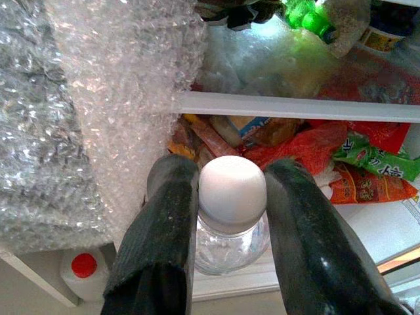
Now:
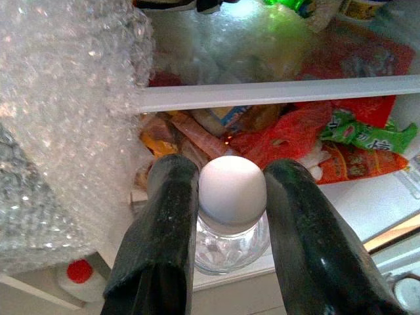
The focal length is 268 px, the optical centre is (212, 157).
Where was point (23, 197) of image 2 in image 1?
[75, 170]
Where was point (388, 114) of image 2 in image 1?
[401, 141]
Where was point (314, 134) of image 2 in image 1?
[328, 153]
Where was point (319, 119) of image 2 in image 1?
[334, 140]
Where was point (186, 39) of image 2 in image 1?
[213, 52]
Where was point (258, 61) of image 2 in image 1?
[279, 78]
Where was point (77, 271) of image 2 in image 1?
[81, 264]
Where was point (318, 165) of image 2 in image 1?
[329, 184]
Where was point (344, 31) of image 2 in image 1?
[363, 59]
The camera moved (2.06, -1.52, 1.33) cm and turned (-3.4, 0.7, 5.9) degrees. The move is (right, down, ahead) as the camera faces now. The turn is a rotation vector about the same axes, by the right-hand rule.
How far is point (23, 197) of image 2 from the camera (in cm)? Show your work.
Match in image 1: (75, 170)
Lens distortion: small
Corrected for the turn = (75, 170) rotated by (3.4, -0.7, -5.9) degrees = (72, 168)
Disparity in x = 72 − 23 = 49 px
Pixels from centre = 72 − 212 = -140 px
Depth = (focal length × move right − pixels from centre × move ahead) / disparity = (268 × 2.06 − (-140) × 1.33) / 49 = (552.08 − (-186.2)) / 49 = 738.28 / 49 = 15.1 cm
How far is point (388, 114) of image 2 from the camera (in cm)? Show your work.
Match in image 1: (401, 141)
Lens distortion: small
Corrected for the turn = (401, 141) rotated by (3.4, -0.7, -5.9) degrees = (394, 106)
Disparity in y = 106 − 114 = -8 px, too small to triangulate
Estimated depth ≈ 47.0 cm
